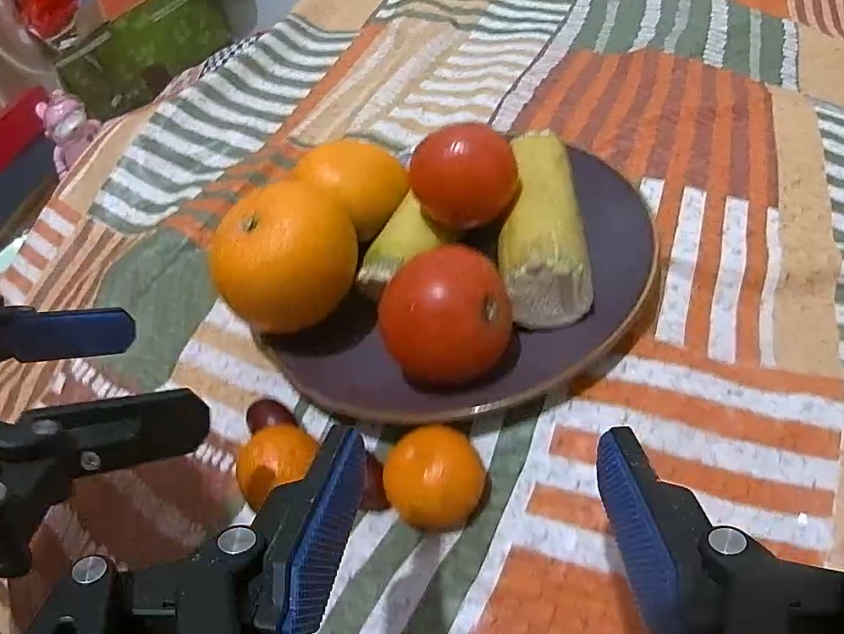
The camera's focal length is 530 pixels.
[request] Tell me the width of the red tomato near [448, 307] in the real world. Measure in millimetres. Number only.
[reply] 47
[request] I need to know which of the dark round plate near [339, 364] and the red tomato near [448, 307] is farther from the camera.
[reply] dark round plate
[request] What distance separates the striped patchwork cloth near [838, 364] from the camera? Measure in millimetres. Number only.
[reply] 187
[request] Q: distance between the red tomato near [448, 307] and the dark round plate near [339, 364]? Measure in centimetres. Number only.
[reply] 7.0
